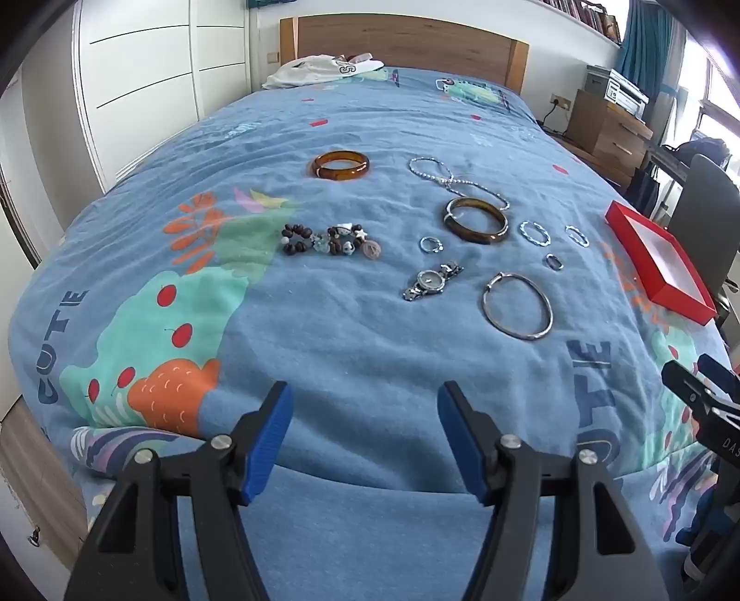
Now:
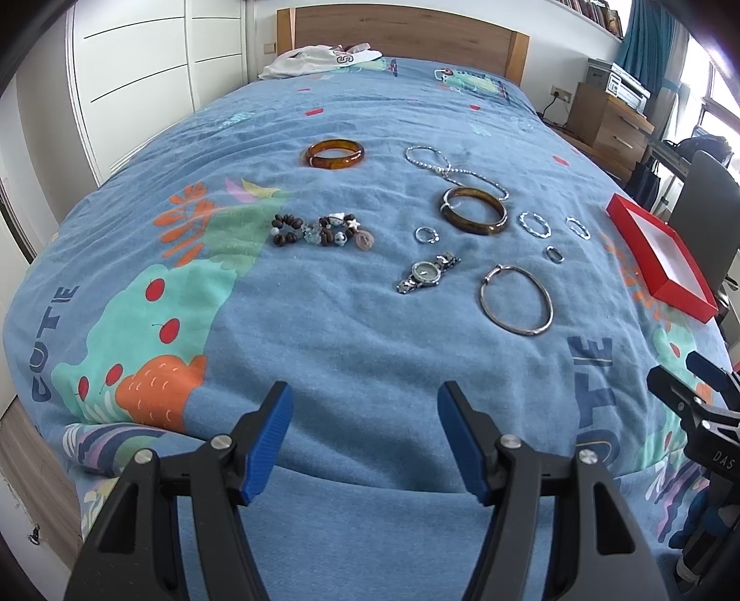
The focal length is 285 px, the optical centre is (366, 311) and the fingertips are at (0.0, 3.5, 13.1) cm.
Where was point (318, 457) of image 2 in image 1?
[331, 459]
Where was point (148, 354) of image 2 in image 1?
[160, 357]
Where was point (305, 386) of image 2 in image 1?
[318, 388]
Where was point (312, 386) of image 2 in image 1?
[324, 388]
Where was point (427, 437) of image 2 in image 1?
[435, 437]
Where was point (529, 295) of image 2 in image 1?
[530, 302]
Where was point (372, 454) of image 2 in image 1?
[382, 455]
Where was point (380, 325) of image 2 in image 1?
[389, 332]
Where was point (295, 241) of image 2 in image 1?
[304, 250]
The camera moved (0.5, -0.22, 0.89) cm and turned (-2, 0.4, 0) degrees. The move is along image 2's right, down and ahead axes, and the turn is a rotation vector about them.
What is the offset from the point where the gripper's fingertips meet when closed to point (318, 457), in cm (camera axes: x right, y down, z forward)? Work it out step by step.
In image 1: (331, 459)
Lens distortion: significant, but it mostly cancels in the depth
Corrected for the turn = (331, 459) rotated by (2, -0.4, 0) degrees = (330, 447)
Shift in x = 330 − 318 = 12 px
Pixels from centre = 330 − 366 = -36 px
Depth = (focal length × move right − pixels from centre × move ahead) ÷ shift = (285 × 0.5 − (-36) × 0.89) ÷ 12 = (142.5 − (-32.04)) ÷ 12 = 174.54 ÷ 12 = 14.5 cm
Right of the camera ≈ -2.7 cm
Down from the camera ≈ 8.3 cm
Offset = (right, down, depth) − fingertips = (-2.7, 8.3, 14.5) − (0.0, 3.5, 13.1) = (-2.7, 4.8, 1.4) cm
Is that point where the fingertips would close? no
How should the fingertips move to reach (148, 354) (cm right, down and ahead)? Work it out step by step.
In image 1: (160, 357)
Lens distortion: too large to triangulate
Estimated depth ≈ 16.6 cm
Right of the camera ≈ -16.4 cm
Down from the camera ≈ 3.2 cm
Offset = (right, down, depth) − fingertips = (-16.4, 3.2, 16.6) − (0.0, 3.5, 13.1) = (-16.4, -0.3, 3.5) cm
Is that point where the fingertips would close? no
